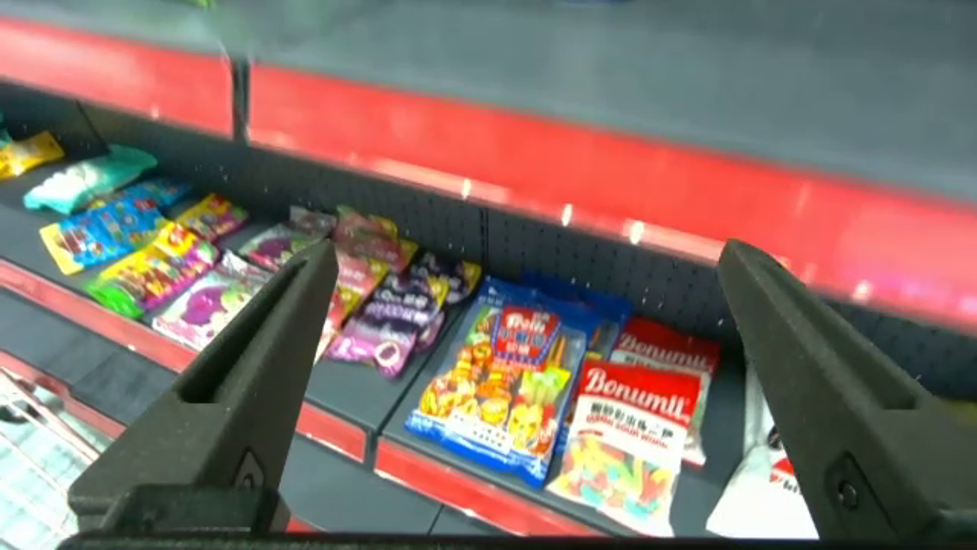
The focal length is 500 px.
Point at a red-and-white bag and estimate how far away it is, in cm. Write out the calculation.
Location: (635, 404)
Endpoints: (609, 515), (637, 369)
Apparent size = sqrt((637 - 609)^2 + (515 - 369)^2) = 149 px
Actual size ≈ 16.1 cm
Depth = focal length * actual size / apparent size = 500 * 16.1 / 149 = 54.0 cm
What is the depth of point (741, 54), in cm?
27.3
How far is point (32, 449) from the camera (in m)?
1.12
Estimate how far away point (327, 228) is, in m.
0.83
